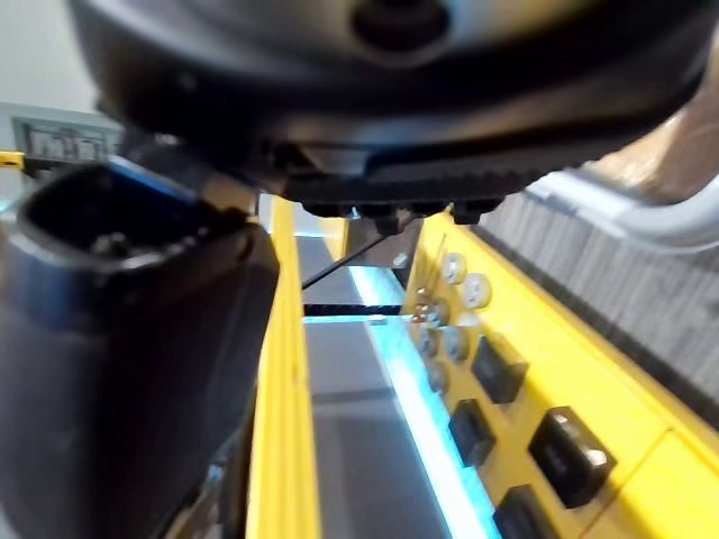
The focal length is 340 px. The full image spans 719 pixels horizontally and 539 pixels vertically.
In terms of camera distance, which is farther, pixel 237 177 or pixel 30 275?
pixel 237 177

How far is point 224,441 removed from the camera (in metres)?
0.08

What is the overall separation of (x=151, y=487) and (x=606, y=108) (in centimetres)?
9.9

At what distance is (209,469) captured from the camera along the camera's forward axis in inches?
3.00

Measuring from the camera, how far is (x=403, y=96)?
0.05m

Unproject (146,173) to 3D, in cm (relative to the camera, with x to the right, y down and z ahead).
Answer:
(-3.0, -1.4, 4.6)

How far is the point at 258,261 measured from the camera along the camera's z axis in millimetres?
68

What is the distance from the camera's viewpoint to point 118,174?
0.150 ft

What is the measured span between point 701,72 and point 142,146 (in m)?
0.08

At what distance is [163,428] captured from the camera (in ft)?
0.19

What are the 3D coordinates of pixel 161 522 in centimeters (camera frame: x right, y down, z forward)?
(-4.1, 4.9, 6.8)

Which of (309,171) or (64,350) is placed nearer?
(64,350)

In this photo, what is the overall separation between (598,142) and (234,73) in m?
0.06

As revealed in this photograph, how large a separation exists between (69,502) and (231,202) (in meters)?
0.05

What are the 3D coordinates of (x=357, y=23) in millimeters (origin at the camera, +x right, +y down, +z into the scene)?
(-1, -34, 45)

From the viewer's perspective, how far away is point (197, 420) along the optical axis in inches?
2.70

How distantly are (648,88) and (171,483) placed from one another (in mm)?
106

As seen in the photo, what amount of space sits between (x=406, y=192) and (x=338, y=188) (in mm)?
14

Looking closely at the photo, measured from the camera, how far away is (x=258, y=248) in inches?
2.62

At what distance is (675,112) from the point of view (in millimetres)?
53

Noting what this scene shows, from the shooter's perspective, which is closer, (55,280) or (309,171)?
(55,280)
